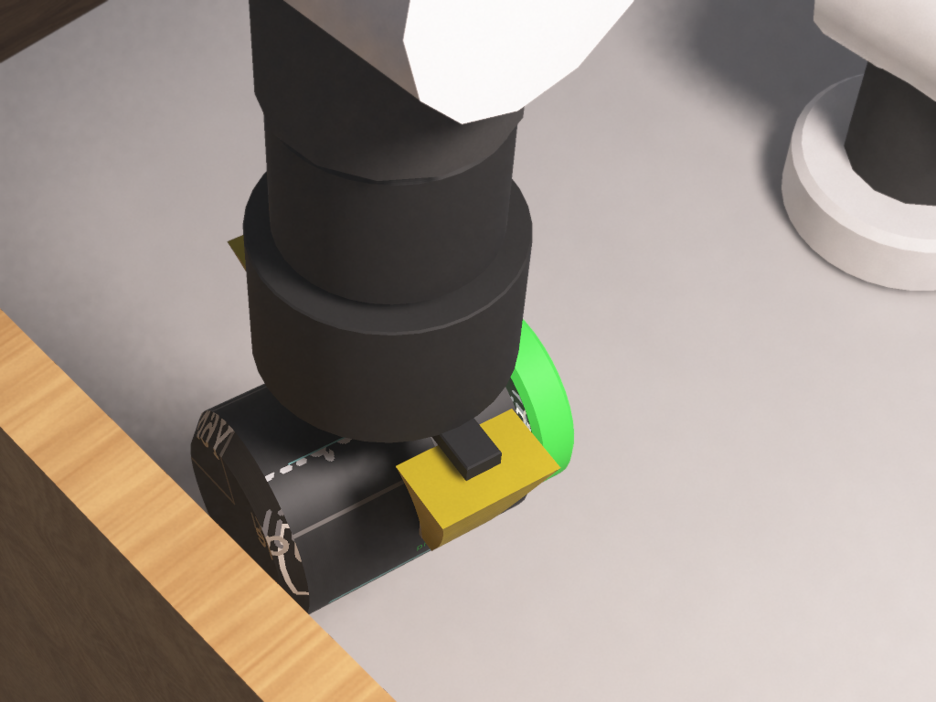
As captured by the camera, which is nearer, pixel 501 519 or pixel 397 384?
pixel 397 384

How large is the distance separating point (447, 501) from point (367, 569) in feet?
0.18

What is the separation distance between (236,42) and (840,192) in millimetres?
314

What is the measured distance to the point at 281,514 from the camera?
46.1cm

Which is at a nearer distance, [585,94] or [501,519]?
[501,519]

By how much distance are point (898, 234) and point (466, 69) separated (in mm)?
431

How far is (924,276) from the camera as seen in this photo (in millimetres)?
726

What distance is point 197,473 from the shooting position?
506 mm

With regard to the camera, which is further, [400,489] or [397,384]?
[400,489]

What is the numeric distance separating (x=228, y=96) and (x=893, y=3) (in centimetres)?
32.9

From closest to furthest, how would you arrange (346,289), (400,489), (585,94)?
(346,289) → (400,489) → (585,94)

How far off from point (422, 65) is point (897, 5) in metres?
0.39

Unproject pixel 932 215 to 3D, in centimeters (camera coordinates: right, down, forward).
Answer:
(20.5, -6.0, 72.0)

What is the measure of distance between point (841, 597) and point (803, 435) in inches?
3.02

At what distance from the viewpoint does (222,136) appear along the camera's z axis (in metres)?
0.79

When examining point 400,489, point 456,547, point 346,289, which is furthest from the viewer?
point 456,547

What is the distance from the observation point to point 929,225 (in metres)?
0.72

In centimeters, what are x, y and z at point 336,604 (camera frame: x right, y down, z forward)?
(-5.2, 10.0, 64.4)

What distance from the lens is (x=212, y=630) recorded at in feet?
1.15

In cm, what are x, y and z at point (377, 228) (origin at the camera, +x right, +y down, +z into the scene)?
(-2.1, -2.9, 38.8)

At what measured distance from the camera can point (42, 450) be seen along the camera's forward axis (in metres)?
0.38

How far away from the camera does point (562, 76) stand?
357 mm

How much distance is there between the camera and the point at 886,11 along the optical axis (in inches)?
25.55
